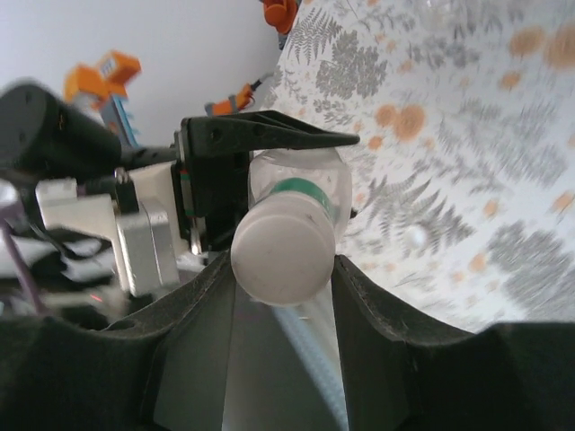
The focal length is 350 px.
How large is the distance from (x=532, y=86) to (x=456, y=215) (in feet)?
0.479

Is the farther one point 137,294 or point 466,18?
point 466,18

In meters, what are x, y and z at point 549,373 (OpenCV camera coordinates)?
(0.023, 0.014, 0.032)

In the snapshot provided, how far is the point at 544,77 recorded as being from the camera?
1.104 ft

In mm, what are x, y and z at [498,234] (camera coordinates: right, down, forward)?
(212, 21, 357)

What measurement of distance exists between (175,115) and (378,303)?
73.5 centimetres

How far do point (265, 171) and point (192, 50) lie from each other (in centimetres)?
57.5

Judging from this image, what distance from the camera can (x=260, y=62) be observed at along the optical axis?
768 millimetres

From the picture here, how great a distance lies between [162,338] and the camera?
0.200 feet

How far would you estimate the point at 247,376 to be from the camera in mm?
701

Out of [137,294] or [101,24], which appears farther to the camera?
[101,24]

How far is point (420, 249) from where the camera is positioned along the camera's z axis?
424 millimetres

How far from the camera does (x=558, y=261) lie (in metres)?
0.314

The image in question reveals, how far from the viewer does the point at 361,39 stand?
1.752 feet

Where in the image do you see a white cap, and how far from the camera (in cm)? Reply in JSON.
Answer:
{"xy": [280, 247], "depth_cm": 12.9}

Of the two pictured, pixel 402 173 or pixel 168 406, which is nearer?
pixel 168 406

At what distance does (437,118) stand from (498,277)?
195 millimetres

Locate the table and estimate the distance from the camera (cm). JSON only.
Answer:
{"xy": [415, 236], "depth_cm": 43.1}

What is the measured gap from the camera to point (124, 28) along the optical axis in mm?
610
